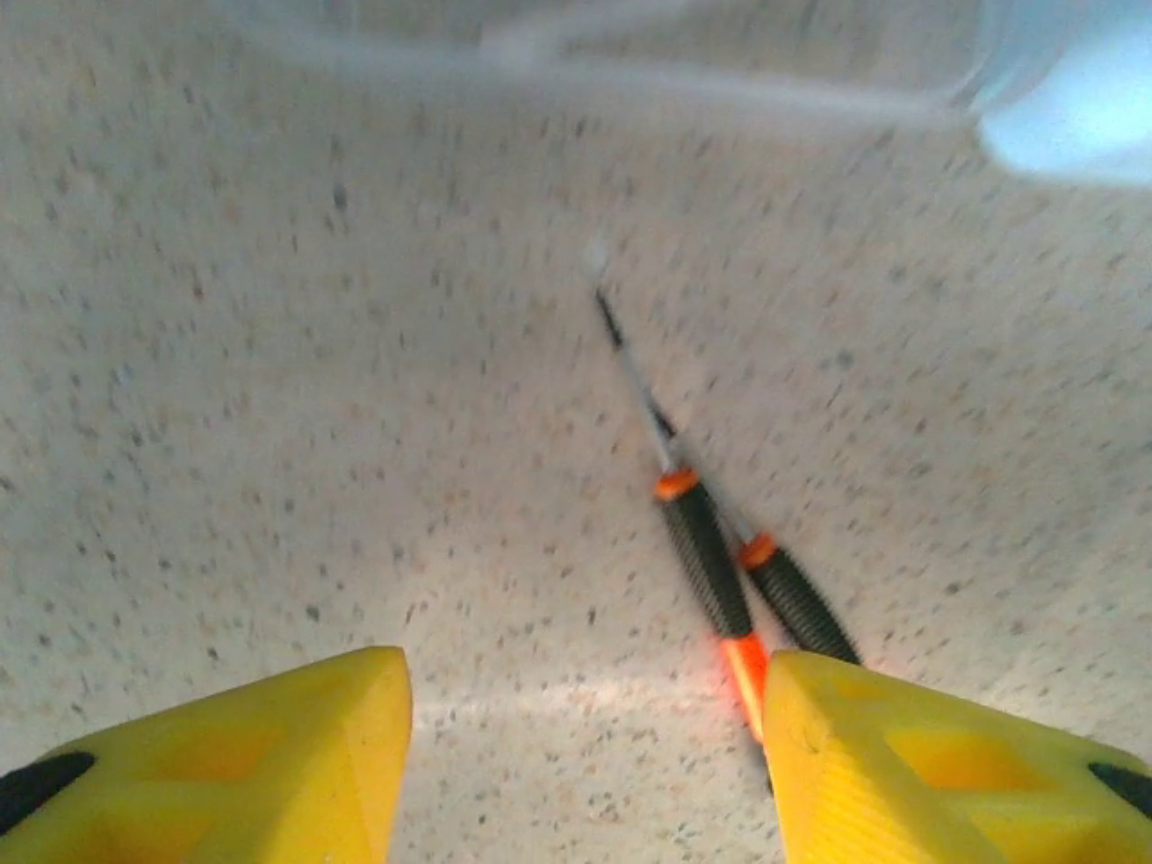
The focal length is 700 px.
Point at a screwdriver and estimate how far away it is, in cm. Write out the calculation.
Location: (686, 504)
Edges: (666, 521), (711, 503)
Size in pixels = √((711 − 666)² + (521 − 503)²) = 48 px
Real size ≈ 1.2 cm
Depth = focal length × real size / size in pixels = 700 × 1.2 / 48 = 17.5 cm
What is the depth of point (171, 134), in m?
0.165
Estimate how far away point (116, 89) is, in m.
0.162
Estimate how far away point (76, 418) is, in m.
0.170
